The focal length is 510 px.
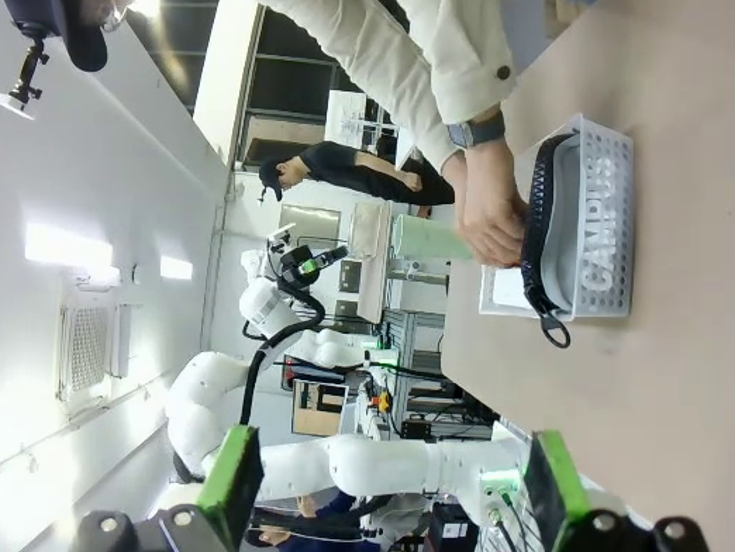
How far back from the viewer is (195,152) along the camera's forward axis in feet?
20.231

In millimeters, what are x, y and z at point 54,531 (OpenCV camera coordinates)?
(-2261, 1843, 2903)

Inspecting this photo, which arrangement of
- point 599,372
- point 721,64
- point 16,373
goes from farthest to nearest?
point 16,373
point 599,372
point 721,64

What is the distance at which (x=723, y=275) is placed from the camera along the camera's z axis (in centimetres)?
38.2

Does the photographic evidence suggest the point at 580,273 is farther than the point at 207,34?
No

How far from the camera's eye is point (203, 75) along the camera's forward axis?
17.969 feet

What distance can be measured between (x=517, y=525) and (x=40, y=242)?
11.576 feet

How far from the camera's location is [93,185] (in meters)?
3.859

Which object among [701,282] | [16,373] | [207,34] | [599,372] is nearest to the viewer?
[701,282]

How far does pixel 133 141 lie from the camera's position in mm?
4544

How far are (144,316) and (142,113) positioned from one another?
2.060m

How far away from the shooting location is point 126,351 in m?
4.353

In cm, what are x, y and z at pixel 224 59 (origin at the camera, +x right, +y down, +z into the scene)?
(-164.3, -251.4, 545.1)

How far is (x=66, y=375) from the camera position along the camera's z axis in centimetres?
342.8

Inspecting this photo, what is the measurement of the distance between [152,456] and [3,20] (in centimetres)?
432.8

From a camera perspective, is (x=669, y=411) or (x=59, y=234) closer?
(x=669, y=411)

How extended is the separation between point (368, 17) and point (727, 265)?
2.043 ft

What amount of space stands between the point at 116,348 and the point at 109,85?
238.5cm

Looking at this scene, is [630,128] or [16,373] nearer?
[630,128]

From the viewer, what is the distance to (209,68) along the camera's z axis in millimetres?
5468

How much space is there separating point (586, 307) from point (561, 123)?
1.352 feet

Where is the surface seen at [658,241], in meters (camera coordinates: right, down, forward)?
(0.320, -0.039, 0.503)

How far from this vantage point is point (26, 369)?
2925 millimetres
